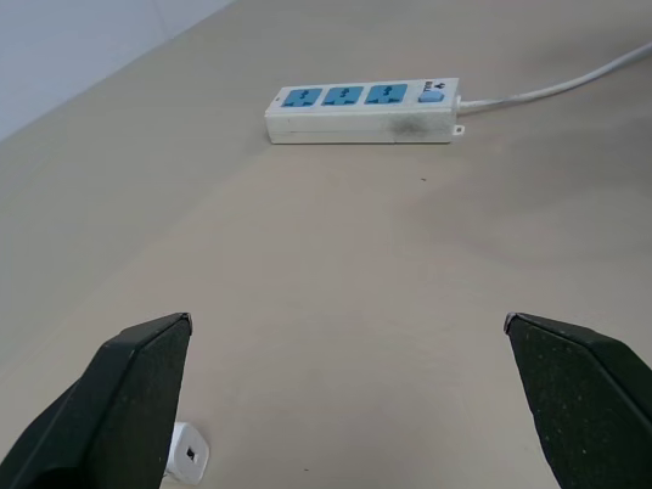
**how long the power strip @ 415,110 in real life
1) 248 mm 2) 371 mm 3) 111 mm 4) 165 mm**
4

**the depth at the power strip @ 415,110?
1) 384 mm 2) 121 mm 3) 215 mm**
1

